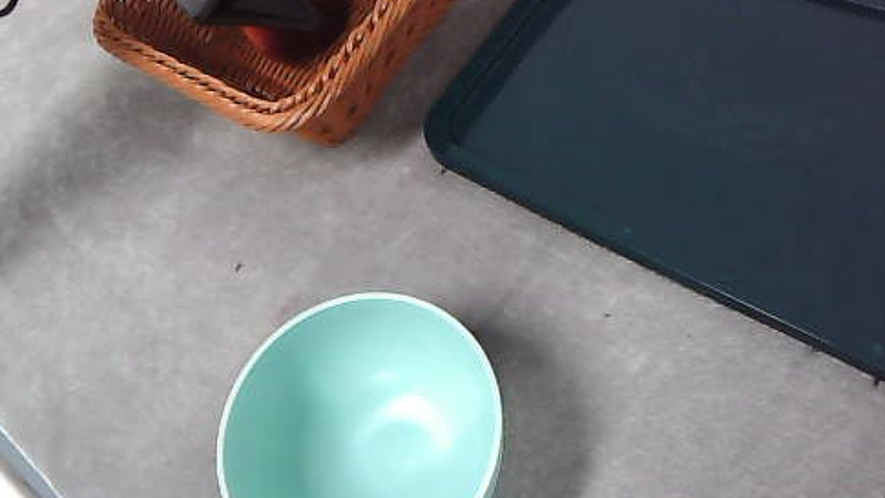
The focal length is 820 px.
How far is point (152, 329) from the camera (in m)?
0.452
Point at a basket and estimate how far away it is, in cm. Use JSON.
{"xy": [320, 99], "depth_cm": 39.3}
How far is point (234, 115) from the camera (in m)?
0.411
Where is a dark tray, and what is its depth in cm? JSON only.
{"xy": [710, 110], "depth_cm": 38.1}
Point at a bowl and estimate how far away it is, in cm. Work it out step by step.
Location: (362, 429)
Edge pixels: (219, 439), (500, 439)
Span in pixels = 500 - 219 = 281 px
Real span ~ 11.9 cm
Distance = focal length * real span / span in pixels = 820 * 11.9 / 281 = 34.7 cm
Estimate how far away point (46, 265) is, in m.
0.502
